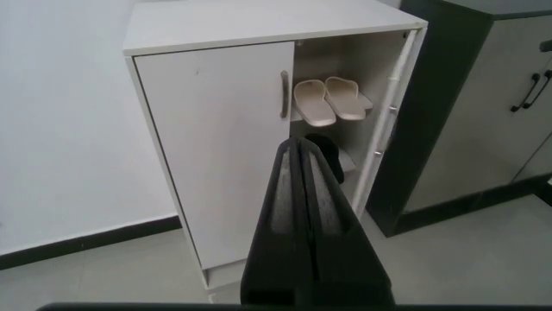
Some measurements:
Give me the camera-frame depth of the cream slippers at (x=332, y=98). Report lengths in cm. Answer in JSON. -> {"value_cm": 75.8}
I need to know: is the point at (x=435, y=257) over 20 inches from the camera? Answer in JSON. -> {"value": true}
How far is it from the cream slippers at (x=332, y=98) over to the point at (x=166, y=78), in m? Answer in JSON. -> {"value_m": 0.439}
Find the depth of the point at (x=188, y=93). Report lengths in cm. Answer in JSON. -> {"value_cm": 51.1}
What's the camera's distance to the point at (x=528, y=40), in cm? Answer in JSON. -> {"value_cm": 71.7}
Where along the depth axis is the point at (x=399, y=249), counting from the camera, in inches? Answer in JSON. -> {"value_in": 46.3}
